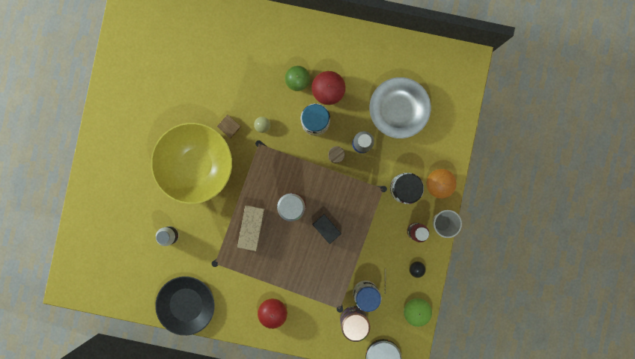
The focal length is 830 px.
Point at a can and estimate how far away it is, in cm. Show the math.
Location: (291, 206)
Edge pixels: (281, 216), (301, 196)
Span in pixels = √((301 − 281)² + (216 − 196)²) = 28 px
Real span ≈ 5.4 cm
Depth = focal length × real span ÷ span in pixels = 830 × 5.4 ÷ 28 = 160.1 cm
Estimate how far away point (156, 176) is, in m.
1.948
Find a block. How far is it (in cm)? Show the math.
Location: (326, 229)
Edge pixels: (318, 219), (335, 238)
Span in pixels = √((335 − 318)² + (238 − 219)²) = 25 px
Real span ≈ 5.1 cm
Depth = focal length × real span ÷ span in pixels = 830 × 5.1 ÷ 25 = 169.3 cm
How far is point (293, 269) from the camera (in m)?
1.703
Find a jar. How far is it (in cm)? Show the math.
Location: (367, 296)
Edge pixels: (362, 281), (372, 310)
Span in pixels = √((372 − 362)² + (310 − 281)²) = 31 px
Real span ≈ 7.2 cm
Depth = focal length × real span ÷ span in pixels = 830 × 7.2 ÷ 31 = 192.8 cm
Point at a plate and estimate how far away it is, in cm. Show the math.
Location: (184, 306)
Edge pixels: (171, 279), (198, 332)
Span in pixels = √((198 − 171)² + (332 − 279)²) = 59 px
Real span ≈ 14.2 cm
Depth = focal length × real span ÷ span in pixels = 830 × 14.2 ÷ 59 = 199.8 cm
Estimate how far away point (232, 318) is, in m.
2.013
